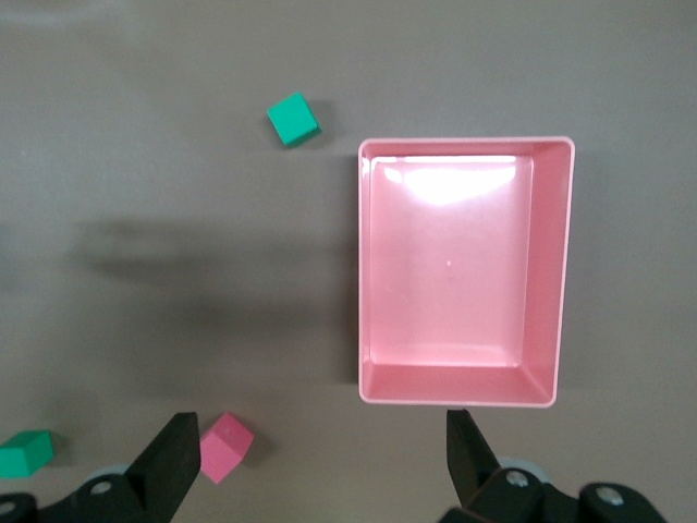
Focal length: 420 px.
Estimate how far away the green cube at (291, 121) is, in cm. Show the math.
True size ≈ 5.0 cm
Endpoints: (276, 130), (311, 111)
Size in the image = √((311 − 276)² + (130 − 111)²) = 40 px
Distance from the camera = focal length × true size ÷ size in the image = 420 × 5.0 ÷ 40 = 52.5 cm
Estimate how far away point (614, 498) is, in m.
0.09
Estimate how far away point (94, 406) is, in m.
0.68
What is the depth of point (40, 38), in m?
0.59
